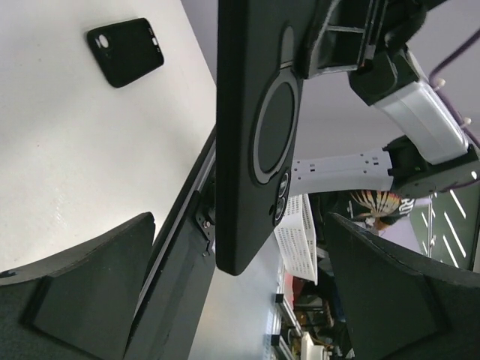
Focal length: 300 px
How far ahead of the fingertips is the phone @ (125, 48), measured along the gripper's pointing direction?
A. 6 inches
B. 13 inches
B
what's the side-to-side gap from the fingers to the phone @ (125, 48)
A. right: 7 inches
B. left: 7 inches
B
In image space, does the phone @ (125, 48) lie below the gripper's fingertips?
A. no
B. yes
A
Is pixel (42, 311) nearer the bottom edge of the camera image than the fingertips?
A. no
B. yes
B
